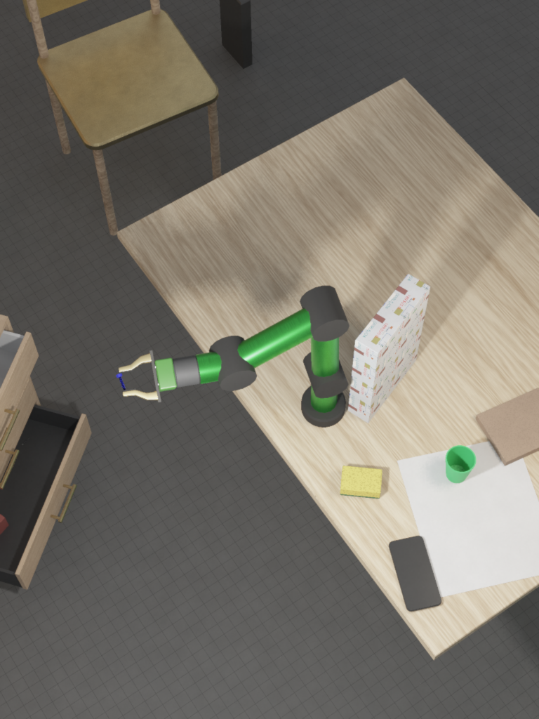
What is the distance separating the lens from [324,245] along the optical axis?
117.90 inches

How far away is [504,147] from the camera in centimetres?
416.5

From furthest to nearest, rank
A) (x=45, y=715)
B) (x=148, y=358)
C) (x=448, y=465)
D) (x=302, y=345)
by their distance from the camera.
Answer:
1. (x=45, y=715)
2. (x=302, y=345)
3. (x=448, y=465)
4. (x=148, y=358)

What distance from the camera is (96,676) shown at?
129.85 inches

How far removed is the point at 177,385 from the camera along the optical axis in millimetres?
2413

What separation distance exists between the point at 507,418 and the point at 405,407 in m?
0.228

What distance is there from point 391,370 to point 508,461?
1.062ft

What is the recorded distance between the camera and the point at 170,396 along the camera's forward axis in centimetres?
371.1

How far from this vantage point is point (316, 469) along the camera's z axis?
2704mm

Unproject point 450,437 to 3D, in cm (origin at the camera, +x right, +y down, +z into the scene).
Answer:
(40.3, 17.2, 274.0)

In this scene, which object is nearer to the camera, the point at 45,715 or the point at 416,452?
the point at 416,452

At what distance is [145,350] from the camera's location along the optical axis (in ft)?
12.436

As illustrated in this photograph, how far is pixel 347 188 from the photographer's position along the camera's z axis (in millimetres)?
3078

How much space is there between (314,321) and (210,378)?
231mm

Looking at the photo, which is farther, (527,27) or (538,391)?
(527,27)

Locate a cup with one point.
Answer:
(459, 463)

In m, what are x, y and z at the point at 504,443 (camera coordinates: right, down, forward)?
(0.515, 0.184, 2.705)

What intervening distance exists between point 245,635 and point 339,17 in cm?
230.0

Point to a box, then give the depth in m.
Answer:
(387, 347), 2.528 m
